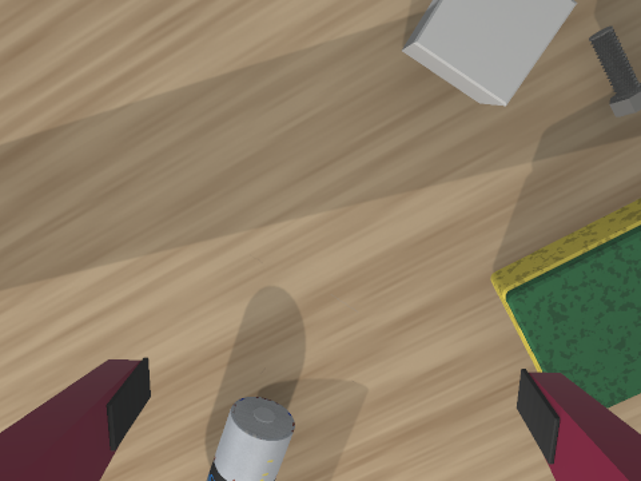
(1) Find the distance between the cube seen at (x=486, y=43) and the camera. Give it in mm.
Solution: 148 millimeters
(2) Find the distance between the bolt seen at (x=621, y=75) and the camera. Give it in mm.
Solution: 171 millimeters
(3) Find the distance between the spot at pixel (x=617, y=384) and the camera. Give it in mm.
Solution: 183 millimeters
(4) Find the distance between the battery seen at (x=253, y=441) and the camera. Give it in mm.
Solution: 195 millimeters
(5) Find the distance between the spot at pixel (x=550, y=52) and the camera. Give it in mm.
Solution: 179 millimeters
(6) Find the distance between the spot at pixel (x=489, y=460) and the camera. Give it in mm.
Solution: 224 millimeters
